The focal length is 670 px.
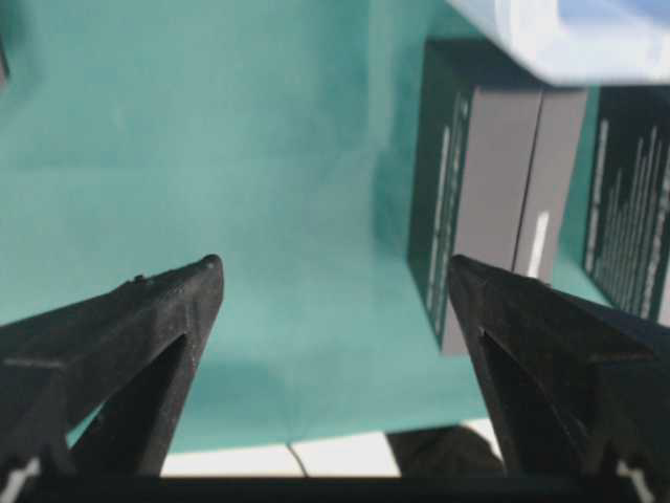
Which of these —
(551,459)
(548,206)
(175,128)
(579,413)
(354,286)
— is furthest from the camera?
(354,286)

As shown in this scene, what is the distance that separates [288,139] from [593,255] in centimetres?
20.8

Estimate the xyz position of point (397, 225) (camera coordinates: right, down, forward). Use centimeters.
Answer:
(4.5, -1.3, 40.6)

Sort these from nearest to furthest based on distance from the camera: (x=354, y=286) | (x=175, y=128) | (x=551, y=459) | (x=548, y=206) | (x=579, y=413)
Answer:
(x=579, y=413) < (x=551, y=459) < (x=548, y=206) < (x=175, y=128) < (x=354, y=286)

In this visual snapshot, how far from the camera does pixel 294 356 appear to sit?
44.8 centimetres

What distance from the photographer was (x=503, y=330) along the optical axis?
126mm

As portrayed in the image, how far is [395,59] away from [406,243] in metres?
0.12

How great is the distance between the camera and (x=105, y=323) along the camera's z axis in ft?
0.36

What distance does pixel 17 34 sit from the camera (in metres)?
0.32

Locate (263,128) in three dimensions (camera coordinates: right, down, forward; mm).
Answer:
(-33, -64, 362)

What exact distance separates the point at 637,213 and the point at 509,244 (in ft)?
0.31

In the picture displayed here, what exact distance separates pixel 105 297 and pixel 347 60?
0.25 metres

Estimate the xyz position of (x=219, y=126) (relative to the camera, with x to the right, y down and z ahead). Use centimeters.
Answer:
(-5.6, -6.5, 35.8)

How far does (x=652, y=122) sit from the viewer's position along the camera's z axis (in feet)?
1.09

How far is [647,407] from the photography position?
0.09 meters

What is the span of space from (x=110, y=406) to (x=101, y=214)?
0.870 ft

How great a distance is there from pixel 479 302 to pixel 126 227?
0.28 metres

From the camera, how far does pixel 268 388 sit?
0.46 meters

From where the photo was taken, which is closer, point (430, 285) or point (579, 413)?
point (579, 413)

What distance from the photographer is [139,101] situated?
34.6 cm

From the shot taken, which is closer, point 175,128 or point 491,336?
point 491,336

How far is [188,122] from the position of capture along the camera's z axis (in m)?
0.35

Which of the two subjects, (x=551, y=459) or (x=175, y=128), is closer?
(x=551, y=459)
